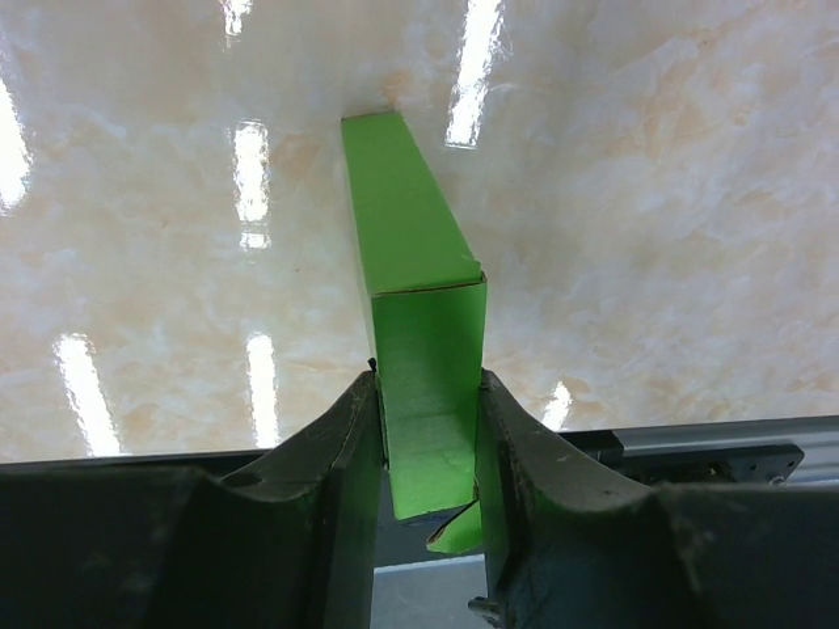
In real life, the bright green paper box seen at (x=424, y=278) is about 5.3 in long.
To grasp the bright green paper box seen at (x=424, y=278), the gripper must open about 1.0 in.
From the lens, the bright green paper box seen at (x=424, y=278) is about 4.2 in away.
